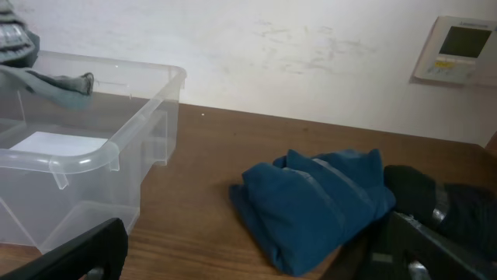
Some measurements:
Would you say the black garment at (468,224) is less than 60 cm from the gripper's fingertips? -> yes
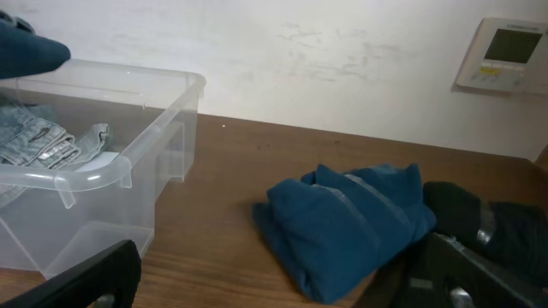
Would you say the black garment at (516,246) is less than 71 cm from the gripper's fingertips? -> yes
